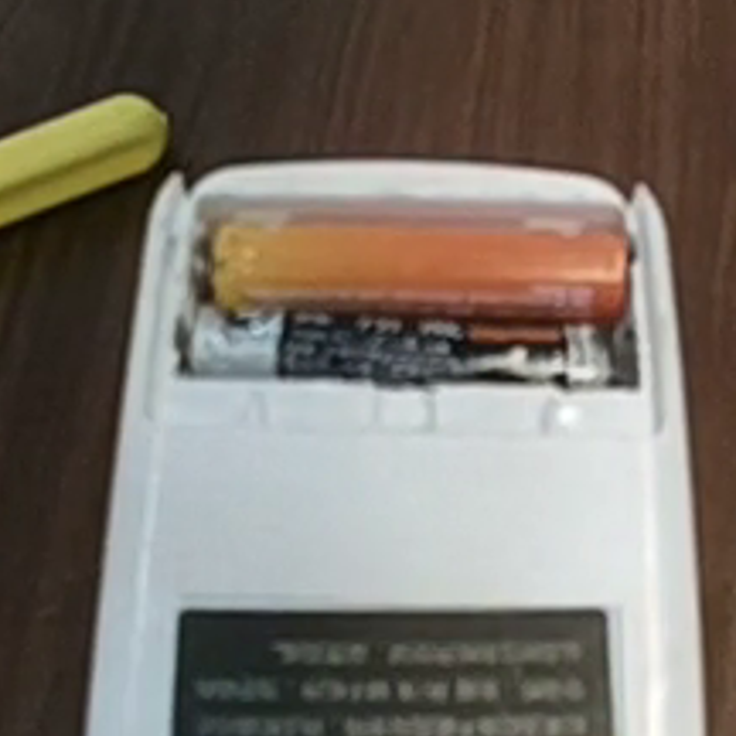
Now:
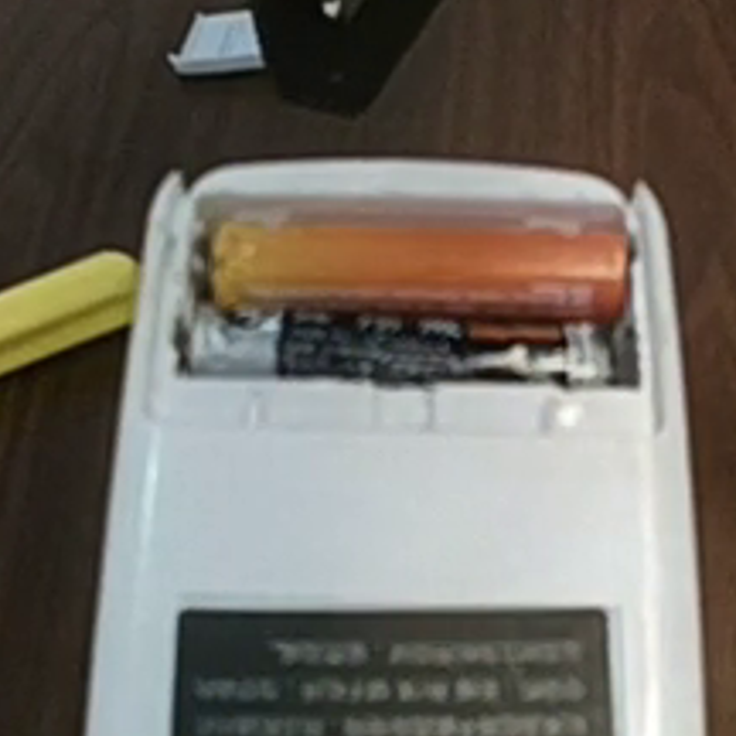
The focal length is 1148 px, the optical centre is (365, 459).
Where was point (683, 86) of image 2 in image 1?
out of view
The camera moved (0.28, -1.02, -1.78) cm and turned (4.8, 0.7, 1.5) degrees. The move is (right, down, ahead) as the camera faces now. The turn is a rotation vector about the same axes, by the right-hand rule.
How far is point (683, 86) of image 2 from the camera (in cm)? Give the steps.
Match in image 1: out of view, so can't triangulate
Estimated depth ≈ 29.5 cm
